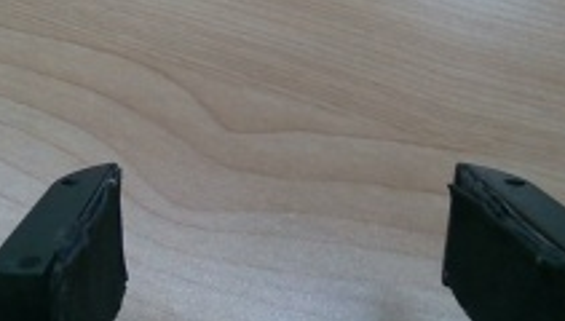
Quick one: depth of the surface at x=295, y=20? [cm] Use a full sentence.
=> The surface at x=295, y=20 lies at roughly 17.2 cm from the camera.
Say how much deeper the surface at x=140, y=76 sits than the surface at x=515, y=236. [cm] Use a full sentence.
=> Taking the surface at x=515, y=236 as the reference, the surface at x=140, y=76 is farther away by 7.8 cm.
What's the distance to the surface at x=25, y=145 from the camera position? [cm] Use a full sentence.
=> Seen from the camera, the surface at x=25, y=145 lies at a depth of 14.6 cm.
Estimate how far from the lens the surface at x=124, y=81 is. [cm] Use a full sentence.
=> The depth of the surface at x=124, y=81 is 15.8 cm.
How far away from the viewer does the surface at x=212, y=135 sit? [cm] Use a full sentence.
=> The surface at x=212, y=135 lies at roughly 15.0 cm from the camera.
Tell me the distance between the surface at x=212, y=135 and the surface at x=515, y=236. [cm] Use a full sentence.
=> The distance of the surface at x=212, y=135 from the surface at x=515, y=236 is about 8.6 cm.
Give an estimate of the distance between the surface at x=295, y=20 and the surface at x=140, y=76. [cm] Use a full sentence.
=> Between the surface at x=295, y=20 and the surface at x=140, y=76, the distance is 4.8 cm.
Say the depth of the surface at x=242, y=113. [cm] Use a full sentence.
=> The estimated depth of the surface at x=242, y=113 from the camera is 15.4 cm.
